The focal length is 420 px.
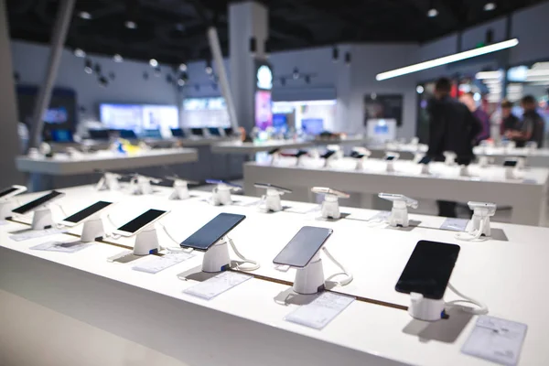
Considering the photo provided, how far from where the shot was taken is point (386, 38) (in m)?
12.7

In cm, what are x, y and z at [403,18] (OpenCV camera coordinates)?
(371, -475, 1214)

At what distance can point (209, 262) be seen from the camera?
4.58 feet

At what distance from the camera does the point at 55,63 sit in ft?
22.1

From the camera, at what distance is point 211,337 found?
1.13 m

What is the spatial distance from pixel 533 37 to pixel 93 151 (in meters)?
7.94

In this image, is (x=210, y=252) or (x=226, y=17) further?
(x=226, y=17)

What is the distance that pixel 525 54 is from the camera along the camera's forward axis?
803cm

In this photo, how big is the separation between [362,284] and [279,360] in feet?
1.26

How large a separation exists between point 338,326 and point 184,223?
1.17 metres

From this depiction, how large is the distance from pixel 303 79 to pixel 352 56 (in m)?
2.03

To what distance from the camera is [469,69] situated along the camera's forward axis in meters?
10.3

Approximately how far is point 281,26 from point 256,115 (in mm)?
5253

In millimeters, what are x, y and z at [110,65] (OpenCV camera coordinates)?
(-5842, -4182, 14945)

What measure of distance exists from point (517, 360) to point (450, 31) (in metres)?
12.4

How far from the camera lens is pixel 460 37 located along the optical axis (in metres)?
10.5

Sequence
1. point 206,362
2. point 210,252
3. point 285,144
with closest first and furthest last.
1. point 206,362
2. point 210,252
3. point 285,144

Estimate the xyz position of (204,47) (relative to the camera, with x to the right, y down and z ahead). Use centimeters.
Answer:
(-264, -512, 1584)

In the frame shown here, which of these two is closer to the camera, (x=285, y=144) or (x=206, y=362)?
(x=206, y=362)

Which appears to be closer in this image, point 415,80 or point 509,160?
point 509,160

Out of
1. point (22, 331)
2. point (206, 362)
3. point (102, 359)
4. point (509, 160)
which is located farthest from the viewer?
point (509, 160)

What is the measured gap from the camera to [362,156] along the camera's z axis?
3.59m

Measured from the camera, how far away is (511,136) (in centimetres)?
615
